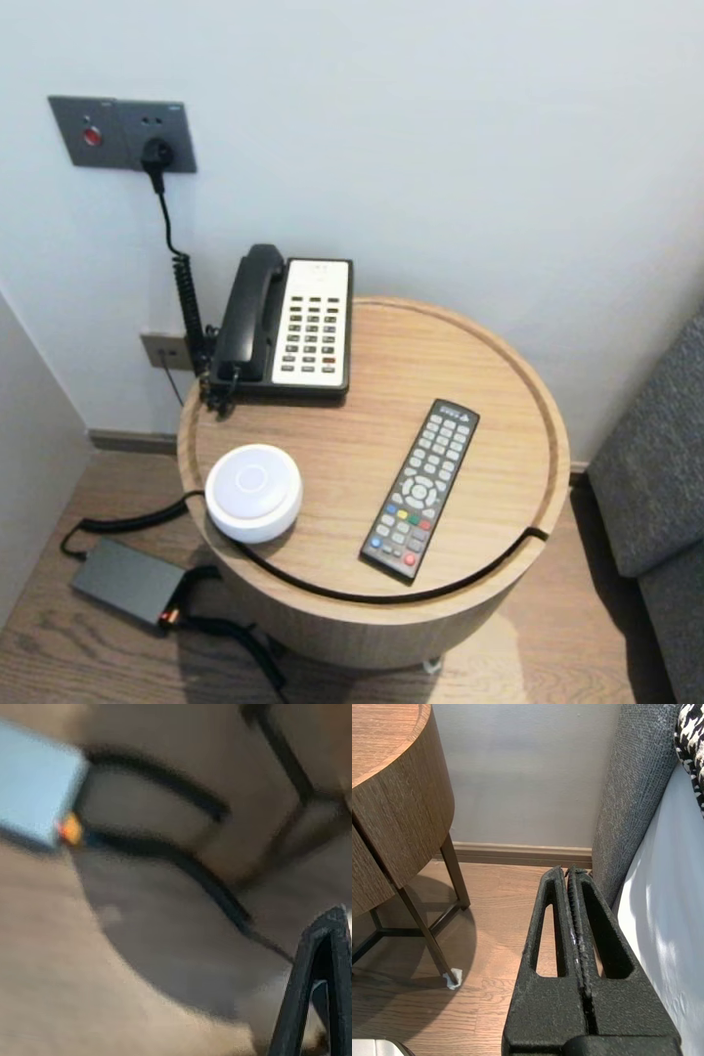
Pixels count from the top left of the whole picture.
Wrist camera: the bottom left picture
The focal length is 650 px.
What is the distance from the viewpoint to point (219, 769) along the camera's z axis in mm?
884

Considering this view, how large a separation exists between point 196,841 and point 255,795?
104mm

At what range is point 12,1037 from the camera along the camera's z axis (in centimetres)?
81.6

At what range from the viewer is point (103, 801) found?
0.860 metres

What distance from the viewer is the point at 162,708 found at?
89.3cm

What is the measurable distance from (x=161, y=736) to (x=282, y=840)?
0.677ft

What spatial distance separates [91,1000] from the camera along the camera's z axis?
0.831m

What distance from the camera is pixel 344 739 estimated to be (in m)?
0.370

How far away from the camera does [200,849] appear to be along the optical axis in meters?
0.865

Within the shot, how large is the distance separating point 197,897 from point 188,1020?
0.161 meters

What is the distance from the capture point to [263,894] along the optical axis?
85.8cm

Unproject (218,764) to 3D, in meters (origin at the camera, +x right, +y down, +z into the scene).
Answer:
(0.061, -0.152, 0.886)

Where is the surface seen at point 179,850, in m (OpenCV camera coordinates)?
(0.009, -0.037, 0.861)

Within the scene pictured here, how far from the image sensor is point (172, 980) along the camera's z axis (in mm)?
844

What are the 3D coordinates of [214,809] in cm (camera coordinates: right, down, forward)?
(5.4, -9.2, 87.3)
